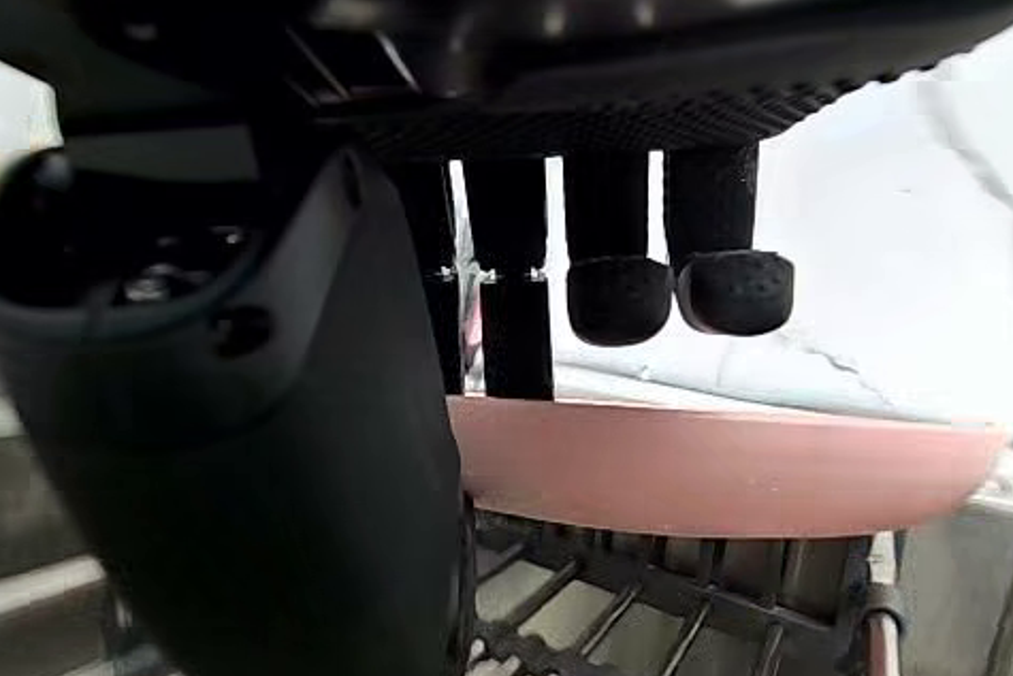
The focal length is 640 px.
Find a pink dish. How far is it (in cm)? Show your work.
Position in the image: (581, 463)
Edges: (722, 535), (728, 414)
Size in pixels = sqrt((728 - 722)^2 + (535 - 414)^2) = 121 px
Actual size ≈ 2.0 cm
Distance from the camera = focal length * actual size / size in pixels = 640 * 2.0 / 121 = 10.6 cm
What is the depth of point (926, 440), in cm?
10.3
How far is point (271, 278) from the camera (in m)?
0.051
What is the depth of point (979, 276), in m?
0.377
